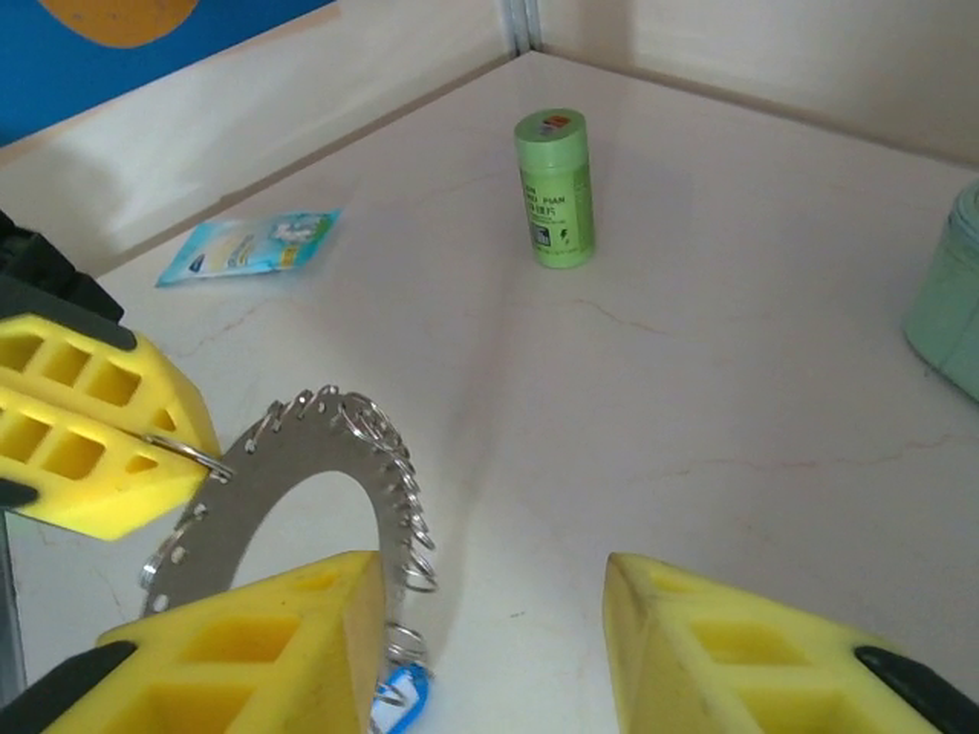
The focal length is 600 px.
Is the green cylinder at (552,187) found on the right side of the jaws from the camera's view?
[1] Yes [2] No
1
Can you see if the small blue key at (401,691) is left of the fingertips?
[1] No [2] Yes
2
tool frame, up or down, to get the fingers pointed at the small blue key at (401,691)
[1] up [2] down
2
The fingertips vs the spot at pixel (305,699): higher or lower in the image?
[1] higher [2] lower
1
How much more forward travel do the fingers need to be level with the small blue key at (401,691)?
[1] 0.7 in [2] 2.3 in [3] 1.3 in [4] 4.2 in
4
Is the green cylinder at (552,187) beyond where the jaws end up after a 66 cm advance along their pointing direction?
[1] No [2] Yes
1
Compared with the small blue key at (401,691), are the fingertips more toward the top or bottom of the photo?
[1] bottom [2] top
2
